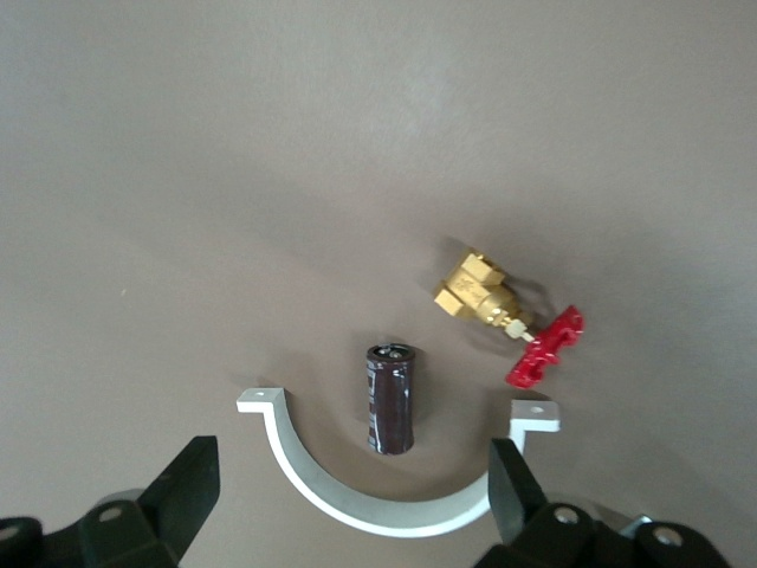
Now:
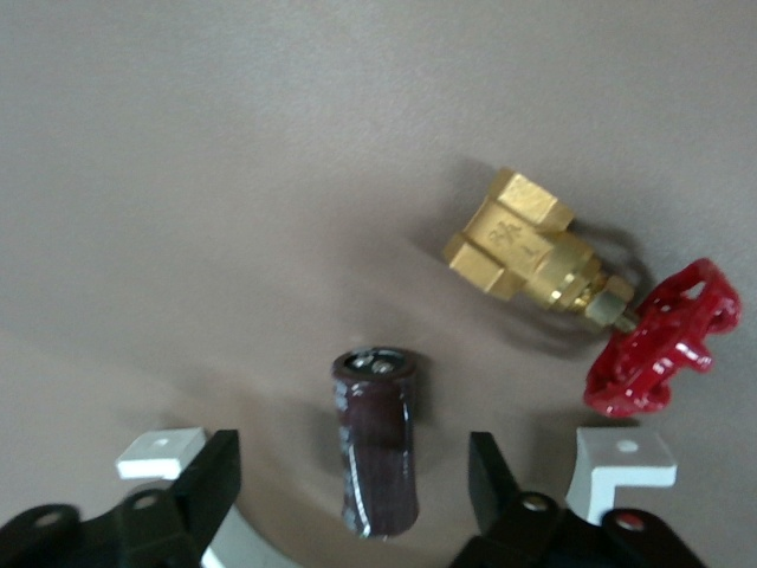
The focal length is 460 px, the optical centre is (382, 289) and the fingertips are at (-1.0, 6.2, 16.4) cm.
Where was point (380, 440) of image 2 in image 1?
[391, 396]
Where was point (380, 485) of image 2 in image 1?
[390, 422]
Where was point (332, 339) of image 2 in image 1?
[367, 336]
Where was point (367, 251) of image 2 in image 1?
[390, 286]
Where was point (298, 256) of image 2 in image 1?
[349, 286]
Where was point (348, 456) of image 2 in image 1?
[373, 404]
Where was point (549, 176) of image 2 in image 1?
[497, 251]
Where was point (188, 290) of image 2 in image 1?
[282, 303]
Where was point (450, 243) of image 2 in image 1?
[436, 286]
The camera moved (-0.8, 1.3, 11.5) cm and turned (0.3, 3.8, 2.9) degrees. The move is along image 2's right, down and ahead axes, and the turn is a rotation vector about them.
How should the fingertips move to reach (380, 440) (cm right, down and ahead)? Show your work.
Same point in image 1: (391, 396)
Lens distortion: small
Corrected for the turn = (391, 396) rotated by (-0.3, -3.8, -2.9) degrees = (366, 399)
Shift in y = 399 - 440 = -41 px
Pixels from centre = 399 - 289 = 110 px
Depth = (focal length × move down - pixels from centre × move ahead) / shift = (460 × 1.3 - 110 × 11.5) / (-41) = (598 - 1265) / (-41) = -667 / (-41) = 16.3 cm
Right of the camera = (x - centre x) × depth / focal length = (380 - 382) × 16.3 / 460 = -0.1 cm
Down from the camera = (y - centre y) × depth / focal length = (440 - 289) × 16.3 / 460 = 5.4 cm
Offset = (right, down, depth) - fingertips = (-0.1, 5.4, 16.3) - (-1.0, 6.2, 16.4) = (0.9, -0.8, -0.1) cm
Between the fingers? yes
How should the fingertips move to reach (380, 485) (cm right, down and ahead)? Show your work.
Same point in image 1: (390, 422)
Lens distortion: small
Corrected for the turn = (390, 422) rotated by (-0.3, -3.8, -2.9) degrees = (366, 425)
Shift in y = 425 - 485 = -60 px
Pixels from centre = 425 - 289 = 136 px
Depth = (focal length × move down - pixels from centre × move ahead) / shift = (460 × 1.3 - 136 × 11.5) / (-60) = (598 - 1564) / (-60) = -966 / (-60) = 16.1 cm
Right of the camera = (x - centre x) × depth / focal length = (380 - 382) × 16.1 / 460 = -0.1 cm
Down from the camera = (y - centre y) × depth / focal length = (485 - 289) × 16.1 / 460 = 6.9 cm
Offset = (right, down, depth) - fingertips = (-0.1, 6.9, 16.1) - (-1.0, 6.2, 16.4) = (0.9, 0.7, -0.3) cm
Between the fingers? yes
